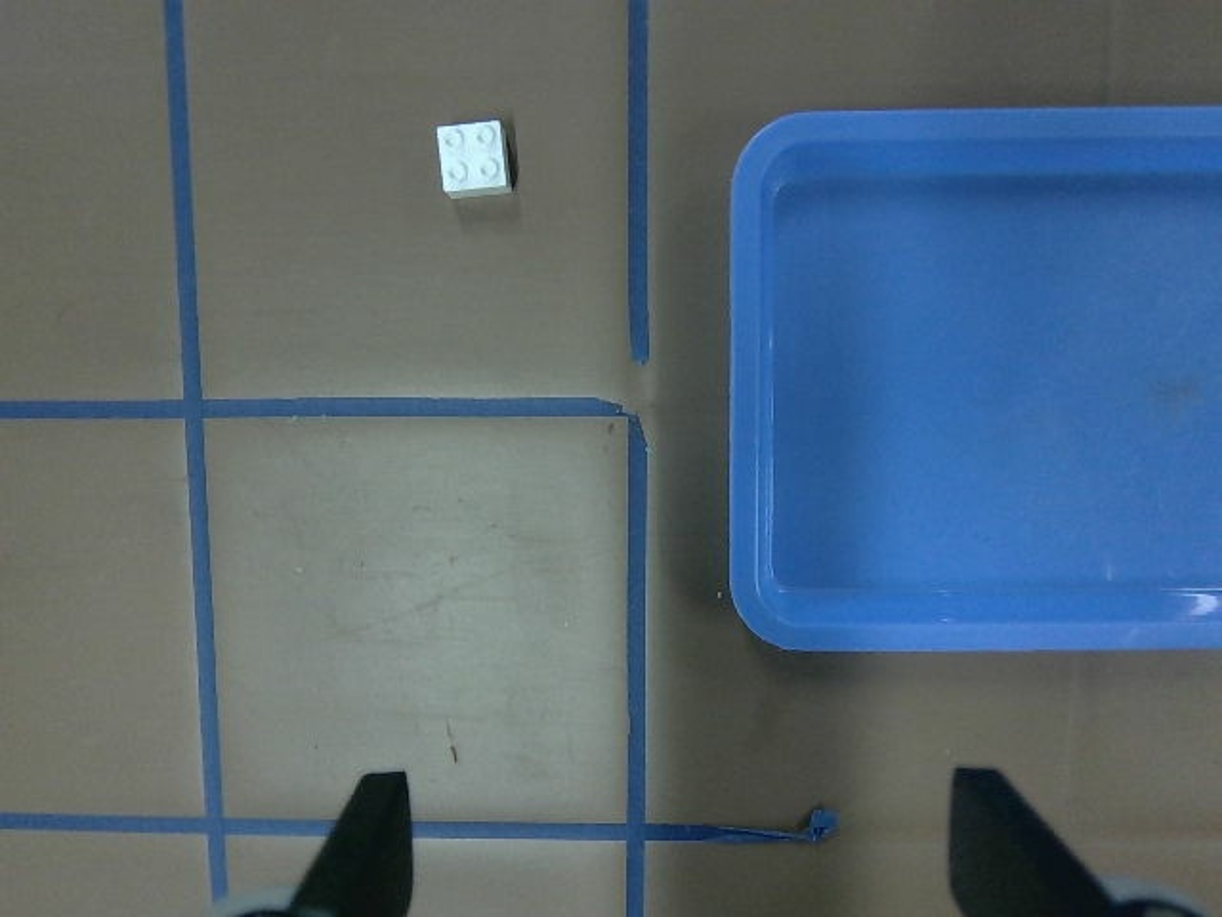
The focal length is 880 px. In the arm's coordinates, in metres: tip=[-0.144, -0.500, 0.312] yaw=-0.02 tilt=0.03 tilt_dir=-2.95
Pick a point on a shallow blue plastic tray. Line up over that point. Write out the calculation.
Shallow blue plastic tray: at (978, 310)
Going straight down, the gripper lands at: (658, 501)
Offset right in the picture ≈ 0.167 m
Offset up in the picture ≈ 0.100 m
Picture right, in the arm's axes = (cos(yaw), sin(yaw)) = (cos(-0.02), sin(-0.02)) = (1.000, -0.020)
Picture up, in the arm's axes = (-sin(yaw), cos(yaw)) = (0.020, 1.000)
Move = offset right × picture right + offset up × picture up = 0.167 × (1.000, -0.020) + 0.100 × (0.020, 1.000) = (0.169, 0.097) m
New position = tip + move = (-0.144, -0.500) + (0.169, 0.097) = (0.025, -0.403) m
Distance to move = √(0.169² + 0.097²) = 0.195 m
Lined up already (within 0.02 m)? 0.195 ≥ 0.02, so no
